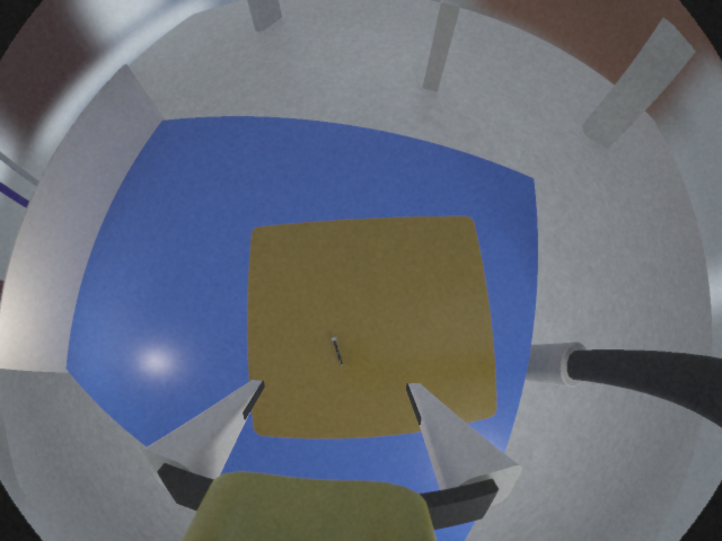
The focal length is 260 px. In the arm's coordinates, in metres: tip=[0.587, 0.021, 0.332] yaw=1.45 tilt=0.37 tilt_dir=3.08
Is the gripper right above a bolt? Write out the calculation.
Bolt: pixel (334, 340)
Going straight down, the gripper lands at: (350, 357)
Gap right in the image ≈ -0.023 m
Gap up in the image ≈ 0.026 m
Image right, in the arm's axes = (cos(yaw), sin(yaw)) = (cos(1.45), sin(1.45)) = (0.121, 0.993)
Image up, in the arm's axes = (-sin(yaw), cos(yaw)) = (-0.993, 0.121)
Move = gap right × image right + gap up × image up = -0.023 × (0.121, 0.993) + 0.026 × (-0.993, 0.121) = (-0.029, -0.020) m
Target = tip + move = (0.587, 0.021) + (-0.029, -0.020) = (0.558, 0.001) m
Distance to move = √((-0.029)² + (-0.020)²) = 0.035 m
Lined up (within 0.02 m)? 0.035 ≥ 0.02, so no
